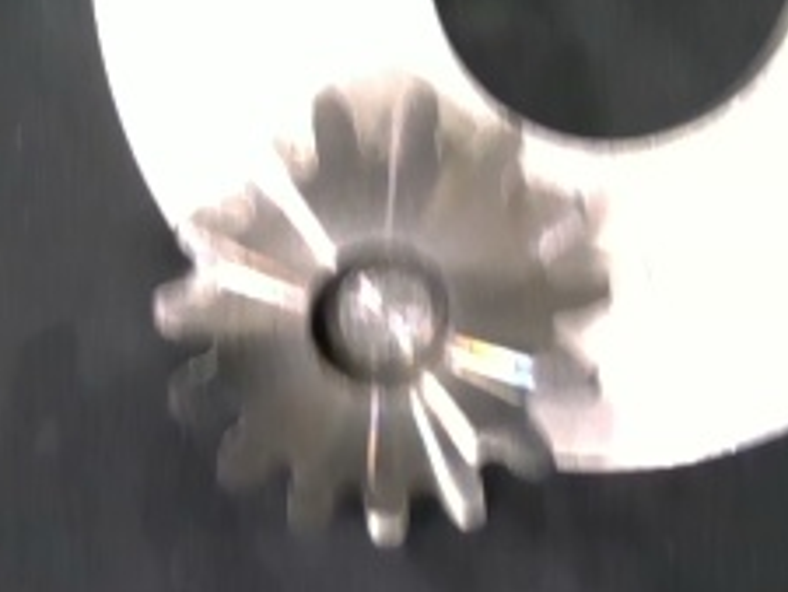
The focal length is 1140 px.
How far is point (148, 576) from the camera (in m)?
0.176
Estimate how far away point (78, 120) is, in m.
0.158
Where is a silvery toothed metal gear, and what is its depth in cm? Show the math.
Location: (401, 271)
Endpoints: (223, 483), (536, 186)
Apparent span = √((536 - 223)² + (483 - 186)²) = 431 px
Real span ≈ 4.9 cm
Depth = focal length × real span / apparent span = 1140 × 4.9 / 431 = 13.0 cm
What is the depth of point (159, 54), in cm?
15.1
